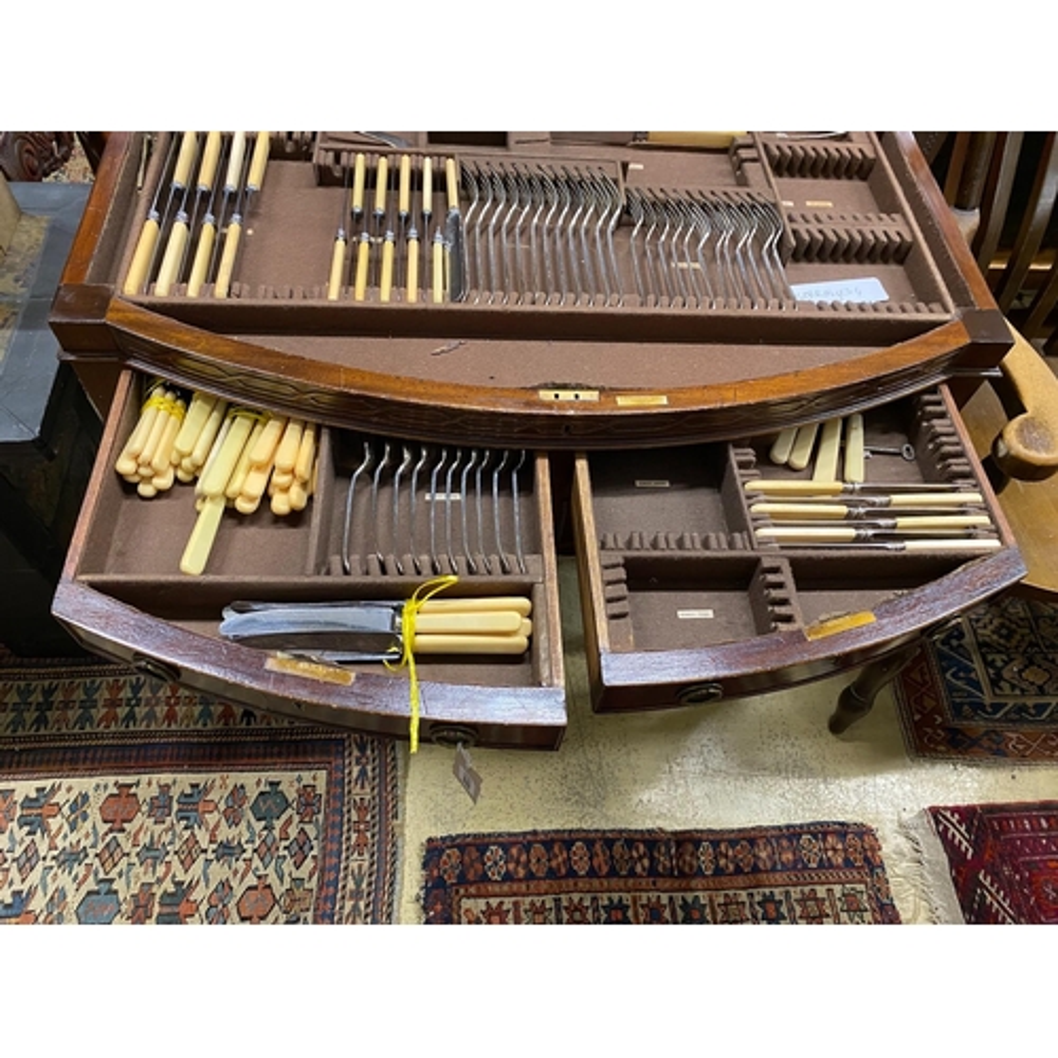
Operator: How broad is the yellow plastic ribbon (centimeters)? Use a full sentence.
Robot: To grasp the yellow plastic ribbon, the gripper must open about 1.1cm.
Operator: the yellow plastic ribbon or the divided cutlery compartment at 532,227 nearer to camera
Use a full sentence.
Robot: Comparing how far the yellow plastic ribbon and the divided cutlery compartment at 532,227 are from the camera, the nearer is the yellow plastic ribbon.
Operator: Guess how far the open drawer at 329,566 is from the lens. (in centimeters) Use a full sentence.
Robot: The range from the camera to the open drawer at 329,566 is 100.7cm.
Operator: What size is the open drawer at 329,566 along its longest edge (centimeters)? Use a full sentence.
Robot: In real life, the open drawer at 329,566 is about 39.6cm long.
Operator: The ivory handled knife at 860,511 is how far from the camera (centimeters)? Use a full sentence.
Robot: The distance from the camera to the ivory handled knife at 860,511 is 108.0cm.
Operator: How long is the ivory handled knife at 860,511 at its longest point (centimeters)? Use a full sentence.
Robot: The estimated length of the ivory handled knife at 860,511 is 20.5cm.
Operator: Judging from the image, how far is the yellow plastic ribbon at 409,646 from the divided cutlery compartment at 532,227 (centimeters)? Use a full sentence.
Robot: Measured point to point, the yellow plastic ribbon at 409,646 and the divided cutlery compartment at 532,227 are 46.1cm apart.
